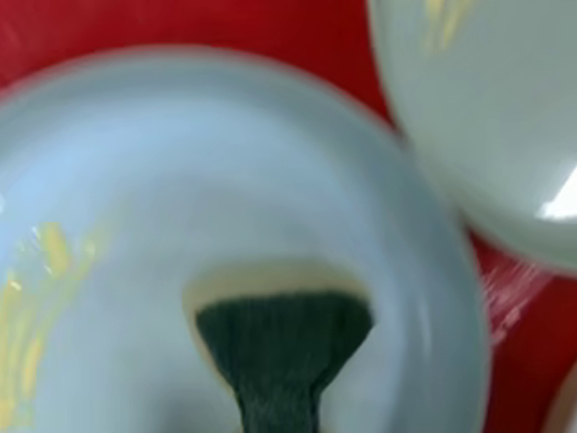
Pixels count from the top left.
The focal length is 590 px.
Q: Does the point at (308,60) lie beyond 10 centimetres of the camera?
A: yes
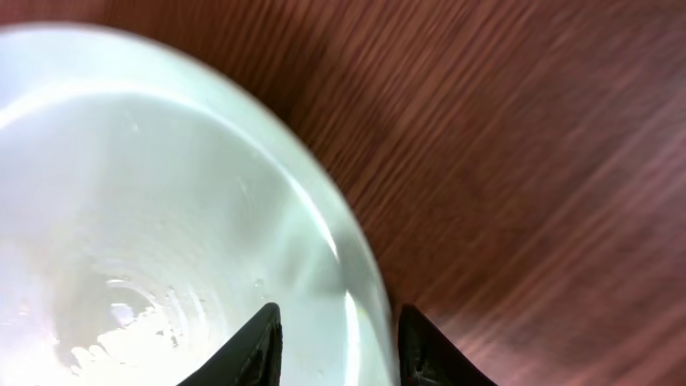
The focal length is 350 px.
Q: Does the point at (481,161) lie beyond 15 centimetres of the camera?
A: no
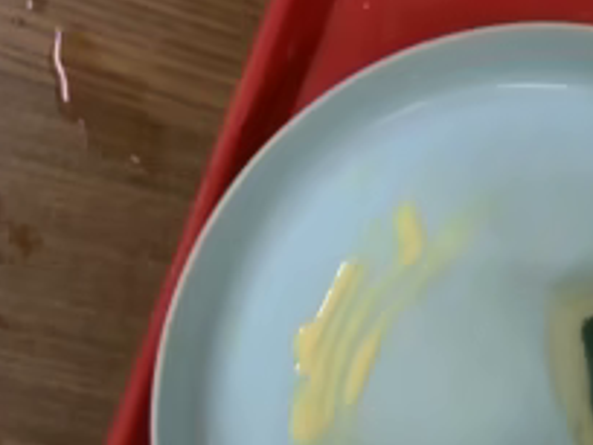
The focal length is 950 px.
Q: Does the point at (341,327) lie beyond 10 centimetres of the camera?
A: yes
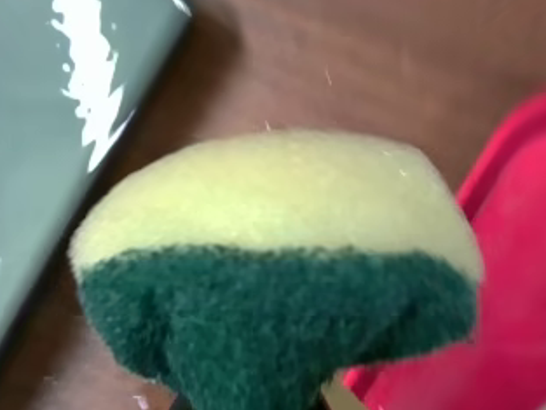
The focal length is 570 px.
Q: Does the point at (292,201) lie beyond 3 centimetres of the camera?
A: yes
